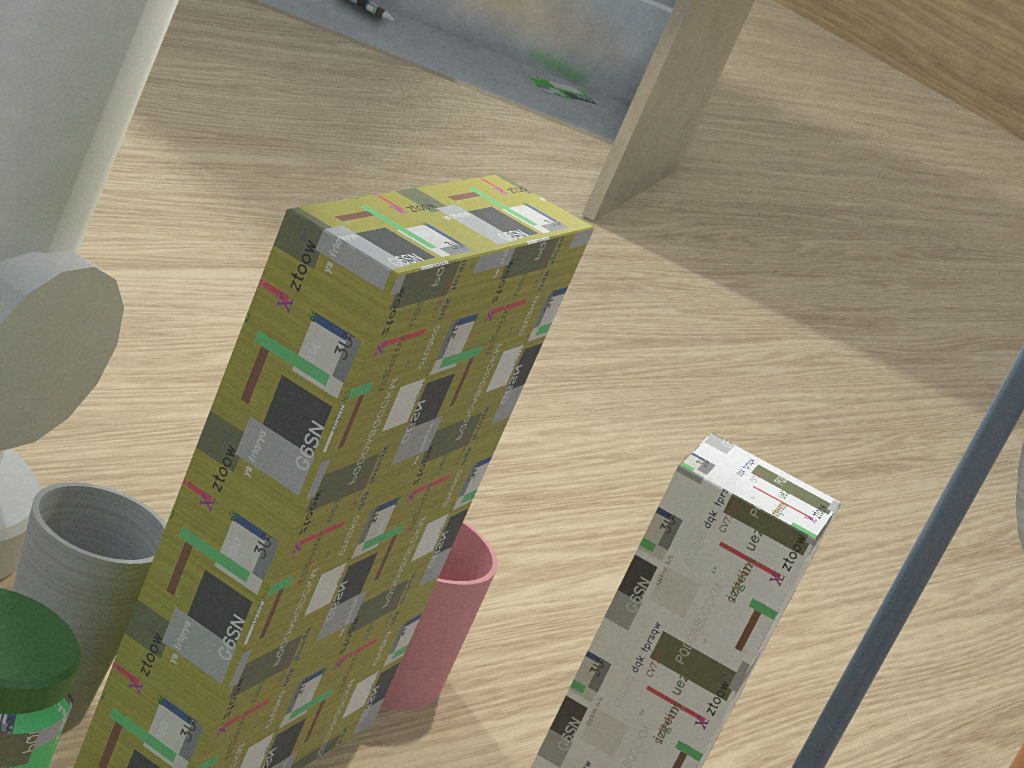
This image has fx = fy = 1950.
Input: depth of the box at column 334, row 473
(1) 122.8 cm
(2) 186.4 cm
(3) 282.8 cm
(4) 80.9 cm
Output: 4
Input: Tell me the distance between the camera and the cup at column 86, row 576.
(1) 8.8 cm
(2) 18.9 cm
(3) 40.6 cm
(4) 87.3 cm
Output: 4
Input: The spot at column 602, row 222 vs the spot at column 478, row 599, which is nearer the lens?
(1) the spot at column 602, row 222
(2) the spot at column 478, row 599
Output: 2
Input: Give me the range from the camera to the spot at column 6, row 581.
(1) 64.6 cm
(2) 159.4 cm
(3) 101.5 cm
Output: 3
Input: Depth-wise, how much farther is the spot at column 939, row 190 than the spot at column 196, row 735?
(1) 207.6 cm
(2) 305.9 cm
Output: 1
